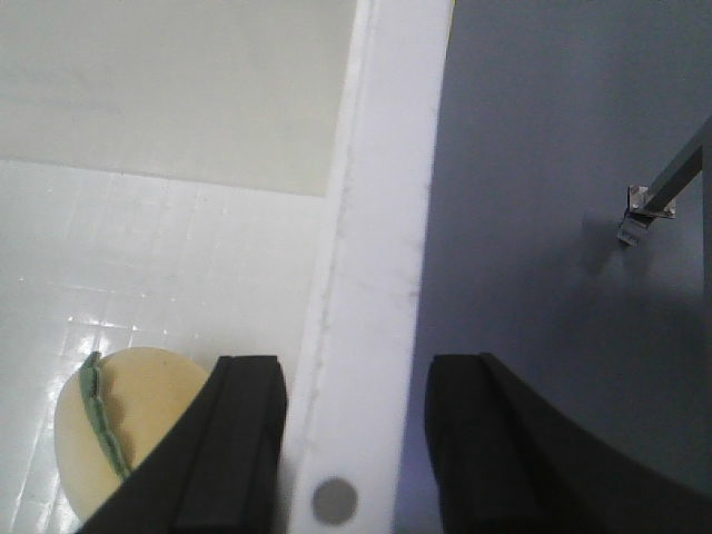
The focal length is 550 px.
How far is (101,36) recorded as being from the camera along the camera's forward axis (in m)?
0.224

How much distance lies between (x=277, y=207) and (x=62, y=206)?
0.135 metres

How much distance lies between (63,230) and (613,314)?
3.614 ft

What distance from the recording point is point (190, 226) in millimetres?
337

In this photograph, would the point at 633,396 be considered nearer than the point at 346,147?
No

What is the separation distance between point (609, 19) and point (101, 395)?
1596mm

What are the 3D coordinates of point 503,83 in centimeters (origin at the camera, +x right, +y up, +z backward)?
(37.4, 41.6, -139.2)

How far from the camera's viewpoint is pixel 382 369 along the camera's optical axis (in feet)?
0.299

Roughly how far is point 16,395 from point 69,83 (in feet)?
0.580

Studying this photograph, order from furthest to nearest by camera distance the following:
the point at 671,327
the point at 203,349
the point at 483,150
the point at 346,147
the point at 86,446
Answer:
the point at 483,150
the point at 671,327
the point at 203,349
the point at 86,446
the point at 346,147

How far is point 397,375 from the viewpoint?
92 mm

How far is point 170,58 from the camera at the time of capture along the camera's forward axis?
23.0 cm

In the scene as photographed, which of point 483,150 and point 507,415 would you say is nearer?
point 507,415

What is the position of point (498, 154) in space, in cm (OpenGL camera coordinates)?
(34.0, 22.4, -130.0)

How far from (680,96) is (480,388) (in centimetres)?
140.6

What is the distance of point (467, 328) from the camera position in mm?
1133

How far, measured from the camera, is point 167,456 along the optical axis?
8.2 cm

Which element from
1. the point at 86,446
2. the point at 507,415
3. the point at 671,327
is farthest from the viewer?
the point at 671,327

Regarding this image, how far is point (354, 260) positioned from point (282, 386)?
0.091ft

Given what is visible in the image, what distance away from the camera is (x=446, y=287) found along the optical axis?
1166mm

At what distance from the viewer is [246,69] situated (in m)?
0.230

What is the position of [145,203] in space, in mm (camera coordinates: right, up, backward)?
(-130, 28, -343)

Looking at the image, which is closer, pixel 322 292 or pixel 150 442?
pixel 322 292
